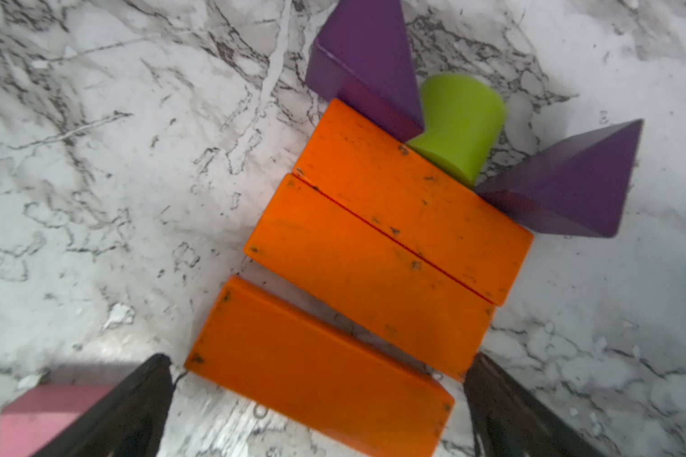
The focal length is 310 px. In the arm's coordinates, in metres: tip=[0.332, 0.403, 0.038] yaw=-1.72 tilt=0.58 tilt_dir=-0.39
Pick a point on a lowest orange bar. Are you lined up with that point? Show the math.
Lowest orange bar: pixel (316, 376)
Going straight down, the gripper lands at: (323, 372)
Gap right in the image ~ -0.003 m
Gap up in the image ~ 0.000 m
Image right, in the arm's axes = (cos(yaw), sin(yaw)) = (cos(-1.72), sin(-1.72)) = (-0.149, -0.989)
Image up, in the arm's axes = (-sin(yaw), cos(yaw)) = (0.989, -0.149)
Move = gap right * image right + gap up * image up = -0.003 * (-0.149, -0.989) + 0.000 * (0.989, -0.149) = (0.000, 0.003) m
Goal = tip + move = (0.332, 0.403) + (0.000, 0.003) = (0.332, 0.406) m
Length of the move = sqrt(0.000**2 + 0.003**2) = 0.003 m
Lined up (within 0.02 m)? 0.003 < 0.02, so yes
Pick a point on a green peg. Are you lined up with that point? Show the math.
Green peg: pixel (458, 127)
Going straight down, the gripper lands at: (323, 372)
Gap right in the image ~ 0.047 m
Gap up in the image ~ 0.078 m
Image right, in the arm's axes = (cos(yaw), sin(yaw)) = (cos(-1.72), sin(-1.72)) = (-0.149, -0.989)
Image up, in the arm's axes = (-sin(yaw), cos(yaw)) = (0.989, -0.149)
Move = gap right * image right + gap up * image up = 0.047 * (-0.149, -0.989) + 0.078 * (0.989, -0.149) = (0.070, -0.058) m
Goal = tip + move = (0.332, 0.403) + (0.070, -0.058) = (0.402, 0.345) m
Length of the move = sqrt(0.070**2 + (-0.058)**2) = 0.091 m
Lined up (within 0.02 m)? 0.091 >= 0.02, so no
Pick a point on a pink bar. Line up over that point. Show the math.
Pink bar: pixel (38, 424)
Going straight down, the gripper lands at: (323, 372)
Gap right in the image ~ -0.084 m
Gap up in the image ~ -0.010 m
Image right, in the arm's axes = (cos(yaw), sin(yaw)) = (cos(-1.72), sin(-1.72)) = (-0.149, -0.989)
Image up, in the arm's axes = (-sin(yaw), cos(yaw)) = (0.989, -0.149)
Move = gap right * image right + gap up * image up = -0.084 * (-0.149, -0.989) + (-0.010) * (0.989, -0.149) = (0.003, 0.085) m
Goal = tip + move = (0.332, 0.403) + (0.003, 0.085) = (0.335, 0.488) m
Length of the move = sqrt(0.003**2 + 0.085**2) = 0.085 m
Lined up to begin with (within 0.02 m)? 0.085 >= 0.02, so no
